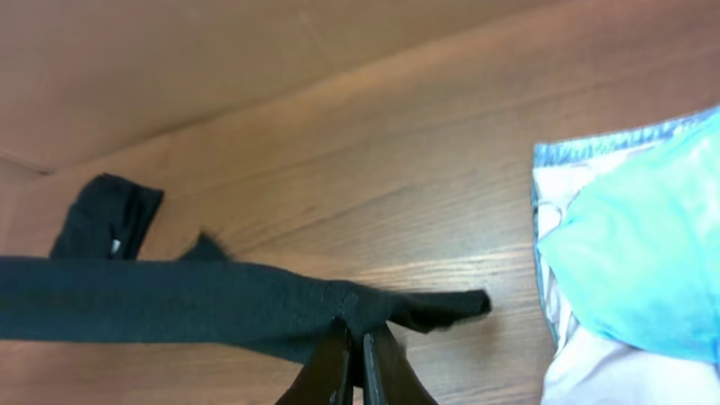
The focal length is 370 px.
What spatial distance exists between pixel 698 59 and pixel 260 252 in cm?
68.3

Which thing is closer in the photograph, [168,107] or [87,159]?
[168,107]

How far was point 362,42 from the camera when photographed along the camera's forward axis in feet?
2.04

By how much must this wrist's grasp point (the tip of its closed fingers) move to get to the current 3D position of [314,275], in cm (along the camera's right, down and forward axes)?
(-6.6, 8.1, 47.6)

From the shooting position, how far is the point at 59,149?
85.0 cm

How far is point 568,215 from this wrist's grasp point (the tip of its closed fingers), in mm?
423

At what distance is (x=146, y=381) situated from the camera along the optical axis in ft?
2.03

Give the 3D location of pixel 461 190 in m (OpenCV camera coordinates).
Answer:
(0.152, -0.015, 0.530)

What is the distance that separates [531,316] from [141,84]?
0.75 meters

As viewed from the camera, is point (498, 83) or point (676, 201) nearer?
point (676, 201)

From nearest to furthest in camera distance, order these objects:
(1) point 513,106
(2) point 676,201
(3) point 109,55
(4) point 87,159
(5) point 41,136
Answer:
(2) point 676,201 → (1) point 513,106 → (3) point 109,55 → (5) point 41,136 → (4) point 87,159

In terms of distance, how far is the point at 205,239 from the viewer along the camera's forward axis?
668 mm

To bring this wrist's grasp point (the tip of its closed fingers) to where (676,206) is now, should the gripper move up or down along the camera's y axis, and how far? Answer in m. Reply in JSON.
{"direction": "up", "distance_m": 0.029}

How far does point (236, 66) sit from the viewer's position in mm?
649

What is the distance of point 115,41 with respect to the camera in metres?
0.58

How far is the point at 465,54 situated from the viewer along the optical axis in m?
0.60

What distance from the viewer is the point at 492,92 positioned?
561mm

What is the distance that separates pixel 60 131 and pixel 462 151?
2.763ft

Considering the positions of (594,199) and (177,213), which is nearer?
(594,199)

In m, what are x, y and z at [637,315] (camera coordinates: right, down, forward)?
(0.290, 0.118, 0.373)

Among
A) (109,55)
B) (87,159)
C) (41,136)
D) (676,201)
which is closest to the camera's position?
(676,201)

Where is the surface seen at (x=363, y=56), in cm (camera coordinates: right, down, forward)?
(1.3, -25.9, 65.4)

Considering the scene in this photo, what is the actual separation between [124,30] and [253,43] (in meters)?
0.20

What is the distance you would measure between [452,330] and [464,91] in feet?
1.18

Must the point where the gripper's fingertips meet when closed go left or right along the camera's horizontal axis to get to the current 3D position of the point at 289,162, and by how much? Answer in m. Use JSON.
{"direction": "left", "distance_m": 0.121}

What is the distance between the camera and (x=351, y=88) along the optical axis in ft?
2.17
